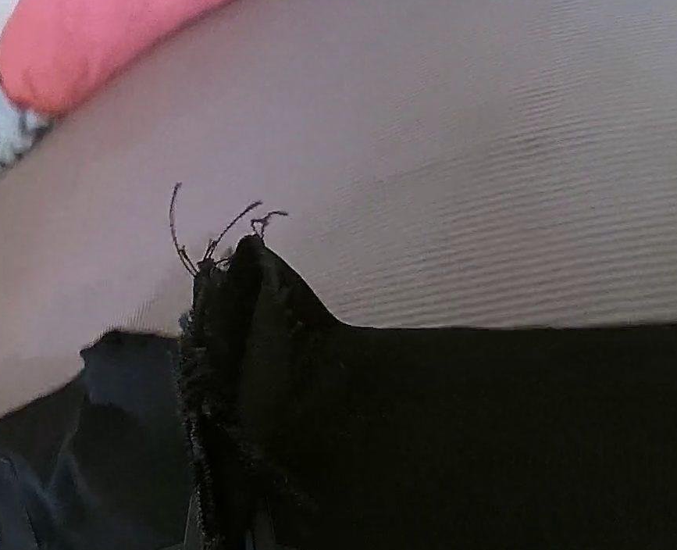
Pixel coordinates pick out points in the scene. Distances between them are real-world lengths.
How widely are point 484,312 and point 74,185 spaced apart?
37.2 centimetres

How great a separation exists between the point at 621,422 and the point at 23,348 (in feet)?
1.308

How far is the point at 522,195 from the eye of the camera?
173mm

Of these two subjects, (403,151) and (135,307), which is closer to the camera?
(403,151)

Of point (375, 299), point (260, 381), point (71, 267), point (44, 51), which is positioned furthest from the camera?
point (44, 51)

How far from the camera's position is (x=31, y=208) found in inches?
17.10

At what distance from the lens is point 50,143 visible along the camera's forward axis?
48.3cm

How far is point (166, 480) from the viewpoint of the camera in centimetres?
19.0

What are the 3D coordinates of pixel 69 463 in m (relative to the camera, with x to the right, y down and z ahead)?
(-0.140, 0.096, 0.210)

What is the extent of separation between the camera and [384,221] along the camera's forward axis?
0.199 m

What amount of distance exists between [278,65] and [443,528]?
0.270 m

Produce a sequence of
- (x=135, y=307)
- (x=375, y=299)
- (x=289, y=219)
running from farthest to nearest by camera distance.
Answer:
1. (x=135, y=307)
2. (x=289, y=219)
3. (x=375, y=299)

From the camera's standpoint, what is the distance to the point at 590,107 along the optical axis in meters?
0.172

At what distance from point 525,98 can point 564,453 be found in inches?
5.59

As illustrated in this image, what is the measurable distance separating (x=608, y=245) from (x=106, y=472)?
9.55 inches

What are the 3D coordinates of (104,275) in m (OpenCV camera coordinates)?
(-0.154, -0.004, 0.297)

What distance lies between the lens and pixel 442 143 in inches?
7.89

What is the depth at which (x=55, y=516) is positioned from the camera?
0.683 feet

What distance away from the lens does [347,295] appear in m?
0.193

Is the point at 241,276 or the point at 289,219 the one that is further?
the point at 289,219

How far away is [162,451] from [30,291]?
10.09 inches

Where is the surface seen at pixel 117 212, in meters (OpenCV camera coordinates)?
(-0.153, -0.050, 0.319)
